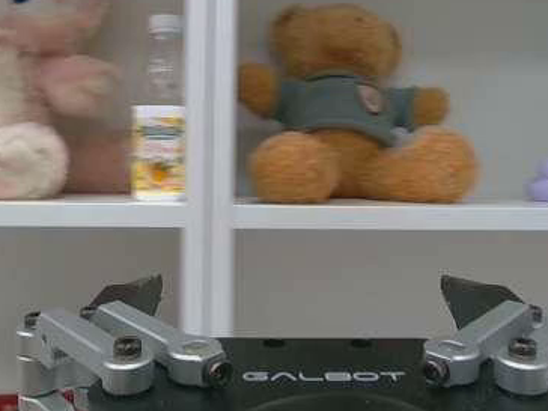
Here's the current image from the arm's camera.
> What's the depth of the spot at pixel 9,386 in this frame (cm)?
70.1 centimetres
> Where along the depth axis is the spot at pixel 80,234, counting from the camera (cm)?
69.2 centimetres
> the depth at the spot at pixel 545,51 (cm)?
71.0 centimetres
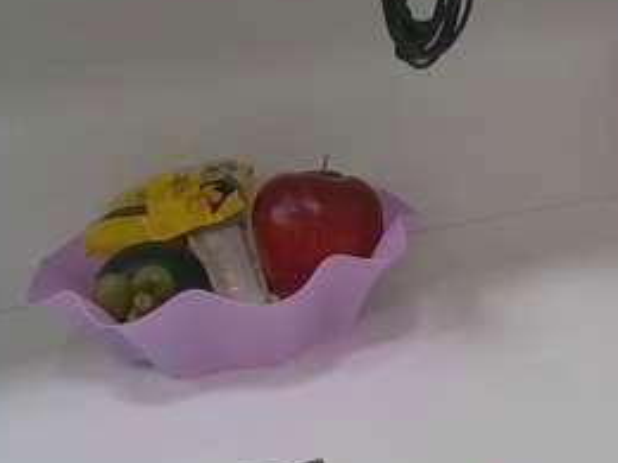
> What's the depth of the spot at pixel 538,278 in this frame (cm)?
56.0 centimetres
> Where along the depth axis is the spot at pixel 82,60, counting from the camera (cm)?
62.6 centimetres
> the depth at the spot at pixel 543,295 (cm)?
53.5 centimetres
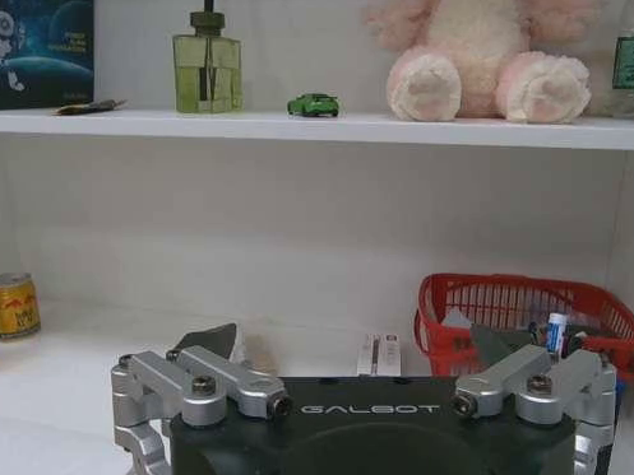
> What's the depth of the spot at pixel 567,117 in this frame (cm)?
45.6 centimetres
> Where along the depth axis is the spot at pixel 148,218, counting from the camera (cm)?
82.6 centimetres
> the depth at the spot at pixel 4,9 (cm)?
62.9 centimetres
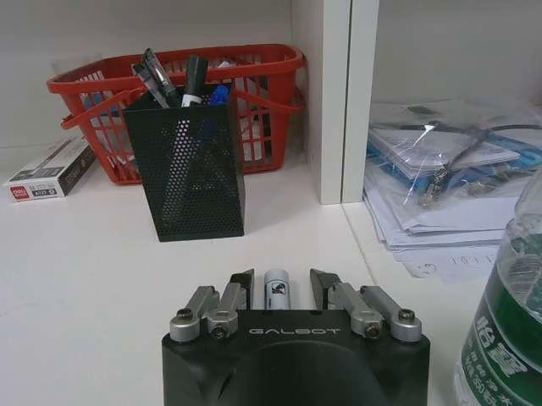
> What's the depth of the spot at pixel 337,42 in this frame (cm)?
23.5 centimetres
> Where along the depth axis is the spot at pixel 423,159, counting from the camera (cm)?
28.0 centimetres
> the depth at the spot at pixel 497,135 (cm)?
34.1 centimetres
